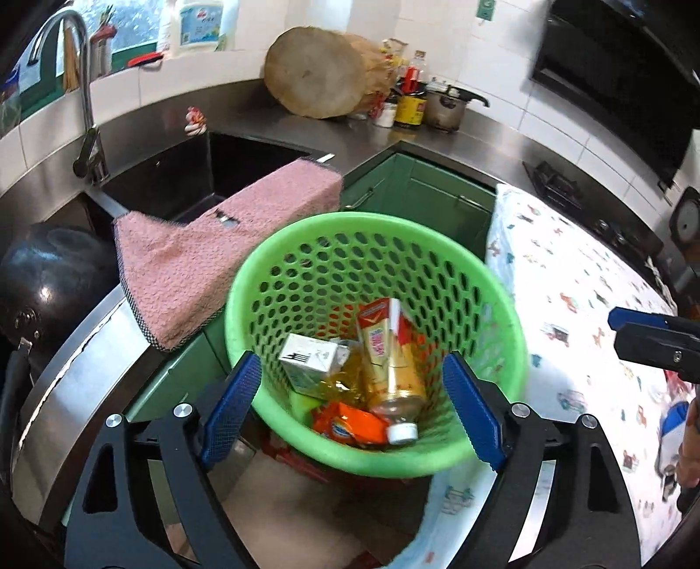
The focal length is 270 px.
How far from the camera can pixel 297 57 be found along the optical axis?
57.9 centimetres

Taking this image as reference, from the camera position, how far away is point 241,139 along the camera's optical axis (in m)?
0.526

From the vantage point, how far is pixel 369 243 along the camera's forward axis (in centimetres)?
32.3

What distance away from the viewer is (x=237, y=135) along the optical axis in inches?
20.92

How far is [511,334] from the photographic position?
22.5 centimetres

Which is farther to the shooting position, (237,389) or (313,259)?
(313,259)

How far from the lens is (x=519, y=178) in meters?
0.705

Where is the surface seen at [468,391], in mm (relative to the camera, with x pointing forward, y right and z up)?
(87, 43, -40)

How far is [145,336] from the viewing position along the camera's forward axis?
182 millimetres

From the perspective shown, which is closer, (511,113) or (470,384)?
(470,384)

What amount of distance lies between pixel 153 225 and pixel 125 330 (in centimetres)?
15.8

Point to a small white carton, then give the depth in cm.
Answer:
(309,363), 30.5 cm

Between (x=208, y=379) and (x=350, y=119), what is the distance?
2.642 feet

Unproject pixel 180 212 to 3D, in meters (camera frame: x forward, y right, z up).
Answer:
(0.575, -0.439, 0.180)

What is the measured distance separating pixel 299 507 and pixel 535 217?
0.990 meters

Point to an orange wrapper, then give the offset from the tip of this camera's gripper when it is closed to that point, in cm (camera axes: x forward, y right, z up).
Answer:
[350, 423], offset (12.9, -0.1, -11.4)

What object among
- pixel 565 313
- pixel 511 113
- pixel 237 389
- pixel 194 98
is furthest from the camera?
pixel 511 113

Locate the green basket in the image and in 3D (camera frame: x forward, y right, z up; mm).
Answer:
(503, 307), at (247, 156, -25)

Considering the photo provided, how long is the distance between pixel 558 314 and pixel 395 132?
68.0 cm

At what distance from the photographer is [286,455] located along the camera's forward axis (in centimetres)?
61.8

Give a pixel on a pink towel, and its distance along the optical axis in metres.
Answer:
(228, 258), 0.260 metres
